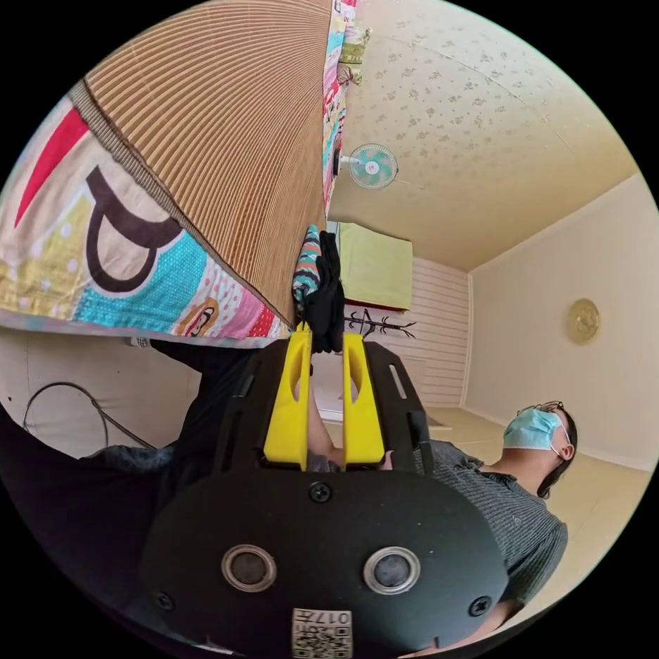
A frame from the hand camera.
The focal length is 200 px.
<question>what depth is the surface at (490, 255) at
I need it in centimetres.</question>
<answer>approx. 205.1 cm</answer>
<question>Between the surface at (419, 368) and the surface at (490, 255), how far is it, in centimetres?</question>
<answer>approx. 184.4 cm</answer>
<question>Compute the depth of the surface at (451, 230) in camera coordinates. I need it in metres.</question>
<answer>approx. 1.911 m</answer>
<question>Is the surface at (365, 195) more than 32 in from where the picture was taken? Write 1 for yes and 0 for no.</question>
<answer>1</answer>
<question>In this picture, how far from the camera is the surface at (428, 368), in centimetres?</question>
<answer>approx. 238.1 cm</answer>
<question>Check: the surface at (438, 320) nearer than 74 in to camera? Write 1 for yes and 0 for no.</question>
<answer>0</answer>
